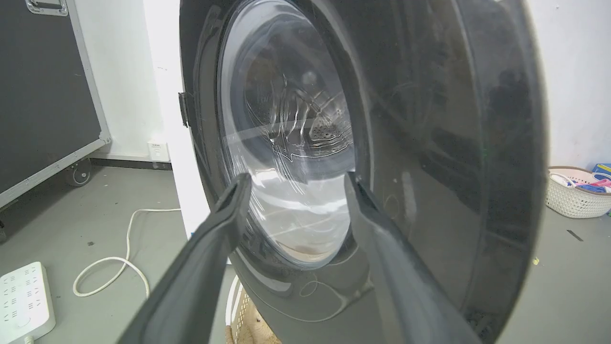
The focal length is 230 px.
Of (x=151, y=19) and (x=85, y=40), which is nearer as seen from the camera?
(x=151, y=19)

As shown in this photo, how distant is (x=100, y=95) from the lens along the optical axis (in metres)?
0.993

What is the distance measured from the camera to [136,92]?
0.993 meters

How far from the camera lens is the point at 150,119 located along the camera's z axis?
1049 millimetres

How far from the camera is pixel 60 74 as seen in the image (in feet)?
2.665

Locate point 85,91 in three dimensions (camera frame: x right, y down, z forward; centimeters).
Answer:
(-89.9, -31.3, 92.8)

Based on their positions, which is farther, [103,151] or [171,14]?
[103,151]

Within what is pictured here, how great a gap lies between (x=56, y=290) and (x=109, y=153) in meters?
0.732

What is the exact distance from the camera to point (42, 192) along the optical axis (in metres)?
0.954

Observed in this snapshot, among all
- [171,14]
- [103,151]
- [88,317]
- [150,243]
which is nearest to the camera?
[171,14]

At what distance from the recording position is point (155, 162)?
3.741 ft

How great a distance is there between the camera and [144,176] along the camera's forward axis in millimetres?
1102

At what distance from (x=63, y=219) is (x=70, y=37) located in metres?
0.682

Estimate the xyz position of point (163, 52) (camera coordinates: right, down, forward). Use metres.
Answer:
(-0.246, -0.202, 0.403)

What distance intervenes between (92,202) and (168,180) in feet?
0.934

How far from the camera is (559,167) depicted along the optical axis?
3.460 ft

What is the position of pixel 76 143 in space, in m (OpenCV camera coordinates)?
(-0.921, -0.098, 0.918)

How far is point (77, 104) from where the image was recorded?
2.948 feet

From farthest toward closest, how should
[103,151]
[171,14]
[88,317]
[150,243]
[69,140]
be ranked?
[103,151] > [69,140] > [150,243] > [88,317] > [171,14]

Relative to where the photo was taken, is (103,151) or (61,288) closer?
(61,288)

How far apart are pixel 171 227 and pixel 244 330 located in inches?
20.08

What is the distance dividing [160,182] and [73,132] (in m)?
0.376

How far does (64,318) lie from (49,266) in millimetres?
220
